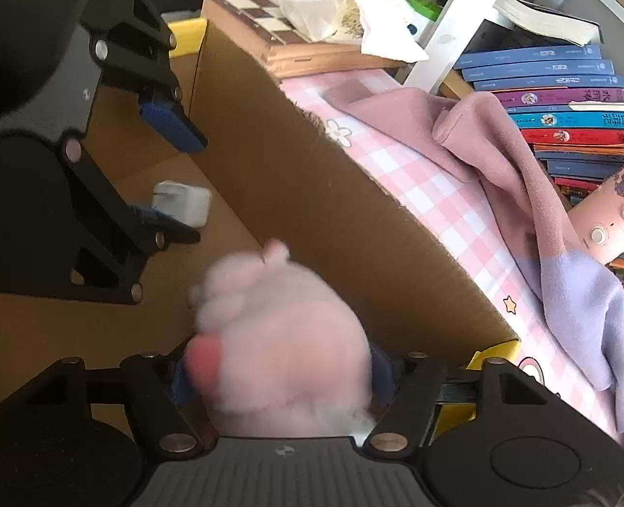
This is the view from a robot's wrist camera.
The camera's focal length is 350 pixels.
Depth to the spot at <93, 126>, please. Use meters. A rough figure will do. Just the number.
=> 0.18
please estimate depth for the spot at <402, 224>
Use meters. A rough figure will do. Just the number.
=> 0.15
The spot at <28, 208> or the spot at <113, 2>, which one's closer?
=> spot at <28, 208>
